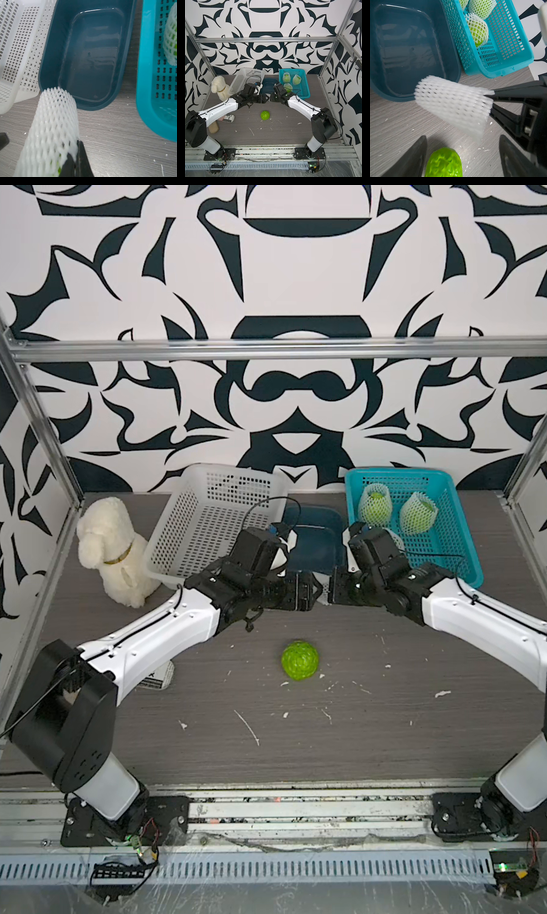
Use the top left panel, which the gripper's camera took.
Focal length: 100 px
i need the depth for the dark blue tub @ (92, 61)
24.4 centimetres
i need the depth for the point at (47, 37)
19.8 centimetres
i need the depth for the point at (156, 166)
18.6 centimetres
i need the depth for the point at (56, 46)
22.4 centimetres
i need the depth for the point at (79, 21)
26.8 centimetres
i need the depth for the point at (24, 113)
28.4 centimetres
